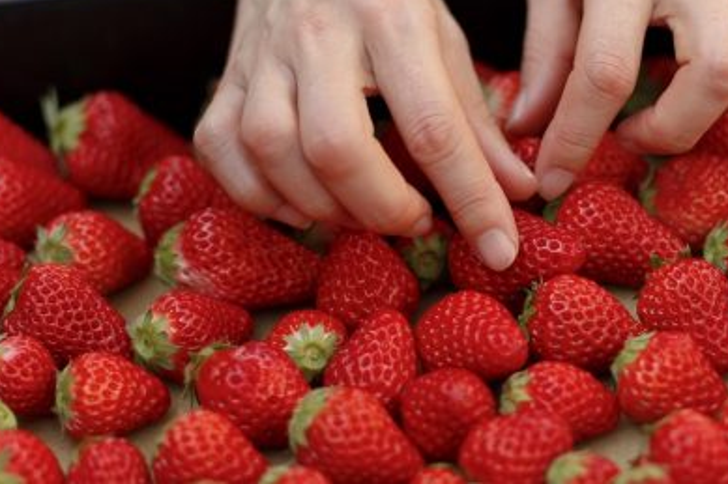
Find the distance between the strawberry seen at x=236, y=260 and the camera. 719 mm
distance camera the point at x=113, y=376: 676 mm
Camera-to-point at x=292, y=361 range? 679 mm
